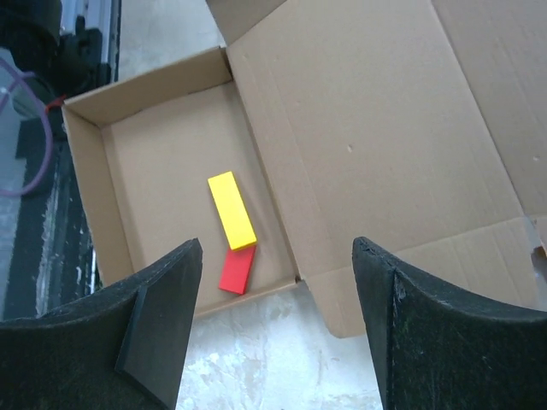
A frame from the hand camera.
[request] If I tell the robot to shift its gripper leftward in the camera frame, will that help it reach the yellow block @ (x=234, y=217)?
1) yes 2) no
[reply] 1) yes
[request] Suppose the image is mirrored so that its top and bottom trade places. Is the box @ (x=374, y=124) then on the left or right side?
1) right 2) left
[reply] 1) right
